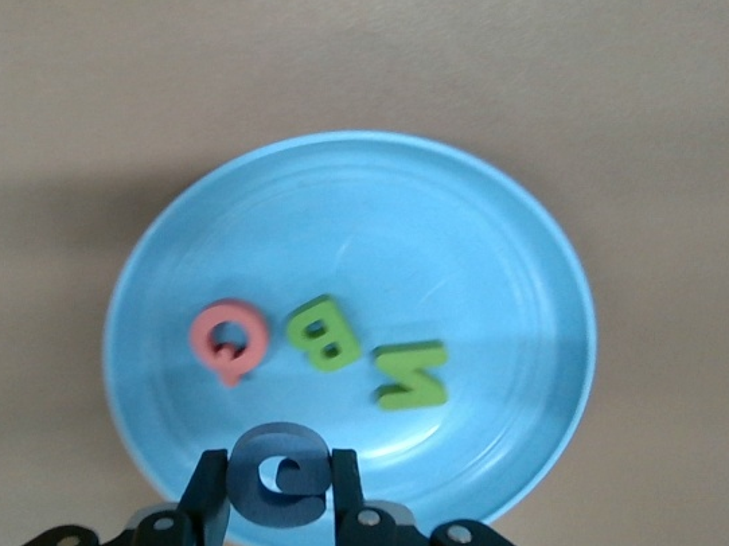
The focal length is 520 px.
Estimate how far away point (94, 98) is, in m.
0.197
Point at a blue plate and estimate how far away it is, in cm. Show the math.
Location: (424, 241)
Opposite edges: (114, 293), (594, 357)
Size in the image = sqrt((594 - 114)**2 + (357 - 293)**2) = 484 px
True size ~ 18.9 cm
Depth = focal length * true size / size in the image = 520 * 18.9 / 484 = 20.3 cm
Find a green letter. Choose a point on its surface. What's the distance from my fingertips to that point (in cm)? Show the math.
Where the fingertips would meet: pixel (278, 479), depth ~ 16.4 cm
Green letter: pixel (319, 331), depth ~ 22.3 cm
Forward = object depth - fingertip depth = 22.3 - 16.4 = 5.9 cm
Right of the fingertips ~ 1.4 cm
Down from the fingertips ~ -4.2 cm
Distance = sqrt(forward**2 + right**2 + down**2) = sqrt(5.9**2 + 1.4**2 + (-4.2)**2) = 7.4 cm
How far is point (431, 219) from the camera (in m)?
0.210
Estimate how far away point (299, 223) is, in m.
0.211
